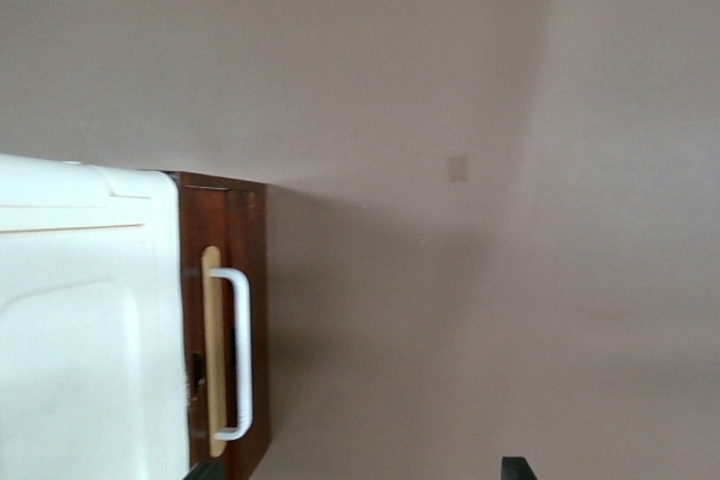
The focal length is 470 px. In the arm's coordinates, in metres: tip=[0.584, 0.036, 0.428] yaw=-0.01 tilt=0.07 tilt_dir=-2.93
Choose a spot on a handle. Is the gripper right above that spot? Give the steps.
Handle: at (238, 352)
Going straight down, the gripper lands at: (404, 272)
Gap right in the picture: about -0.151 m
Gap up in the picture: about -0.054 m
Picture right, in the arm's axes = (cos(yaw), sin(yaw)) = (cos(-0.01), sin(-0.01)) = (1.000, -0.010)
Picture up, in the arm's axes = (-sin(yaw), cos(yaw)) = (0.010, 1.000)
Move = gap right * picture right + gap up * picture up = -0.151 * (1.000, -0.010) + (-0.054) * (0.010, 1.000) = (-0.152, -0.052) m
New position = tip + move = (0.584, 0.036) + (-0.152, -0.052) = (0.432, -0.016) m
Length of the move = sqrt((-0.152)^2 + (-0.052)^2) = 0.161 m
Lined up (within 0.02 m)? 0.161 >= 0.02, so no
